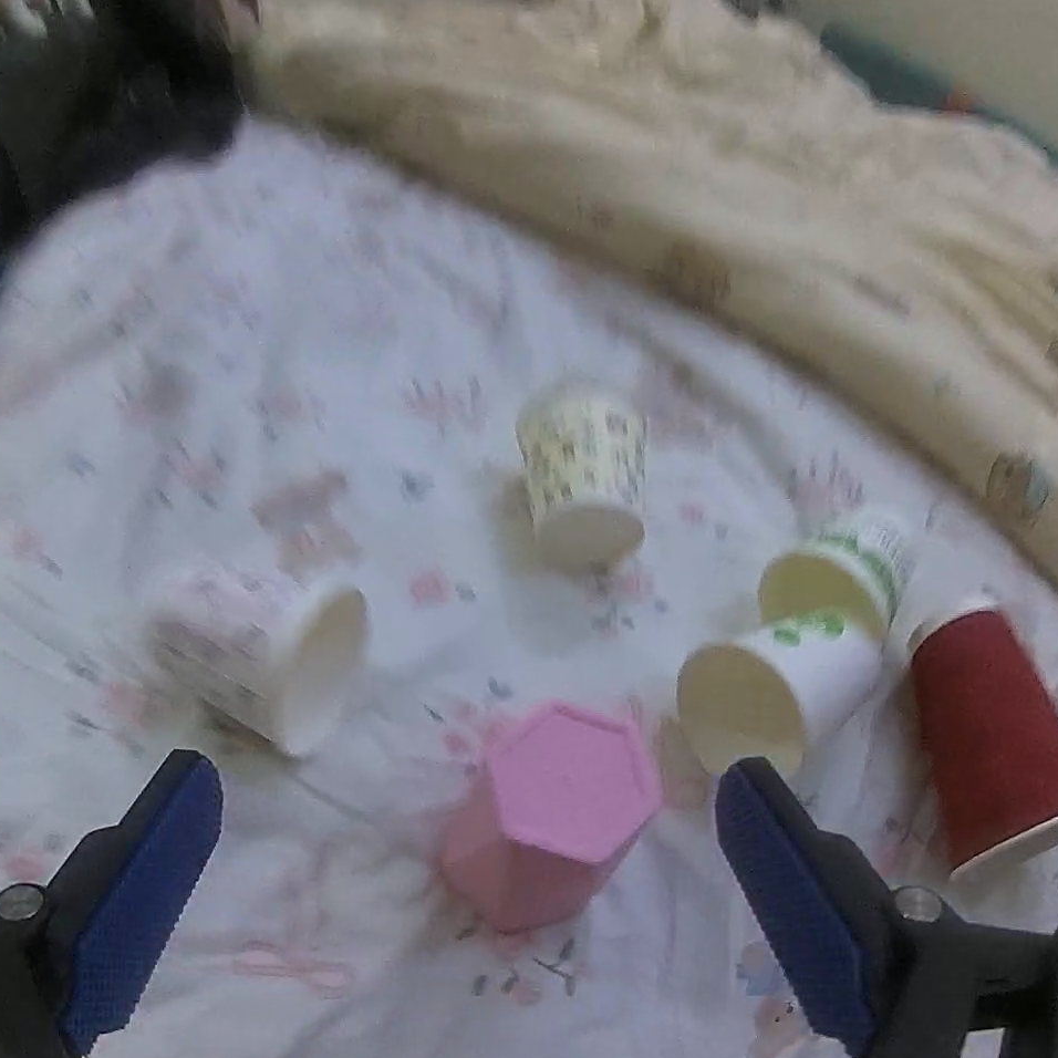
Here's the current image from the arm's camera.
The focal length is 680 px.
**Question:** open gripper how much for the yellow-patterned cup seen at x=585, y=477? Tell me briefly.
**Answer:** 61 millimetres

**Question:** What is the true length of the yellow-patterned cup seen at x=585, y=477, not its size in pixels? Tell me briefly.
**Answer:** It's about 96 millimetres long.

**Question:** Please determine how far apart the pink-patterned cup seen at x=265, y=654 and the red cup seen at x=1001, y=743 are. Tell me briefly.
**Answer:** I get 319 millimetres.

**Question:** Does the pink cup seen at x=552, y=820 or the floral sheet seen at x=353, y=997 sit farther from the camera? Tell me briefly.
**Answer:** That would be the floral sheet.

